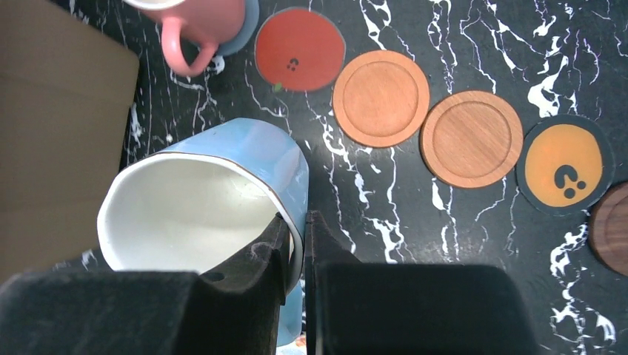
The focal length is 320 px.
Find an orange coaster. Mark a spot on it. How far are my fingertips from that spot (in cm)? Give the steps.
Where the fingertips would meet: pixel (297, 218), depth ≈ 14.9 cm
Orange coaster: pixel (380, 89), depth ≈ 29.8 cm
Ahead = object depth - fingertip depth = 29.8 - 14.9 = 14.9 cm
Right of the fingertips ≈ 6.9 cm
Down from the fingertips ≈ -10.3 cm
Distance = √(ahead² + right² + down²) = √(14.9² + 6.9² + (-10.3)²) = 19.4 cm
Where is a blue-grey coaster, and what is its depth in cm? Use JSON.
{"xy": [229, 47], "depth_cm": 31.6}
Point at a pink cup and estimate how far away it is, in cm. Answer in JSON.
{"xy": [204, 20], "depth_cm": 24.4}
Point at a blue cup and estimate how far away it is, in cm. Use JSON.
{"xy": [195, 200], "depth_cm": 16.9}
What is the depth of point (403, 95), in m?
0.296
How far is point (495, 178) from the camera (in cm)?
29.1
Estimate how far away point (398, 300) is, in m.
0.032
